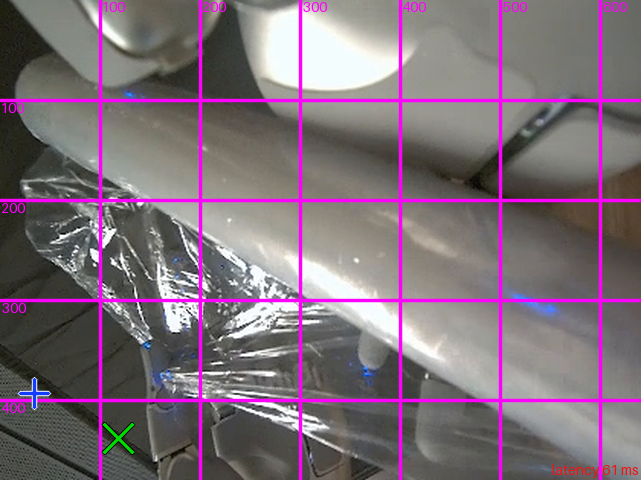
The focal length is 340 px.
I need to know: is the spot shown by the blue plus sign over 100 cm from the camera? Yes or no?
No
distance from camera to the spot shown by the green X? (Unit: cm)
70.8 cm
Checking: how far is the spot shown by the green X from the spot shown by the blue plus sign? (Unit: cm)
16.9 cm
